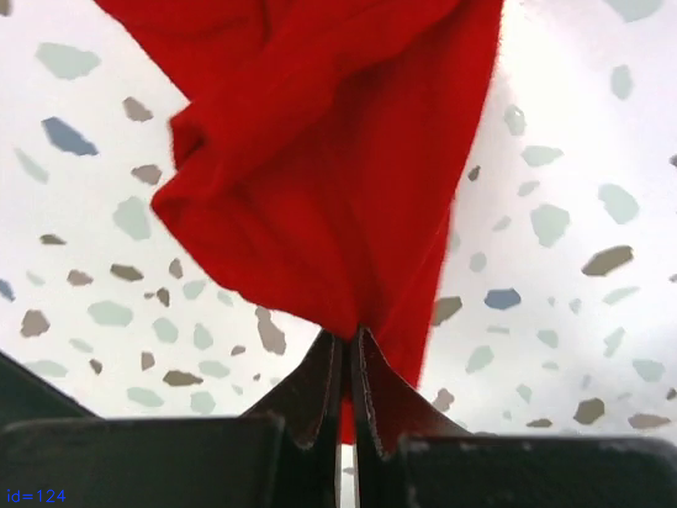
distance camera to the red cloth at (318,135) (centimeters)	16.9
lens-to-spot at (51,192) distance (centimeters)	19.6
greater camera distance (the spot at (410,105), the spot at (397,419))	spot at (410,105)
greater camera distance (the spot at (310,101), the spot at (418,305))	spot at (418,305)
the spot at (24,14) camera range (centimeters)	16.1
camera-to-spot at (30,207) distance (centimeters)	20.0
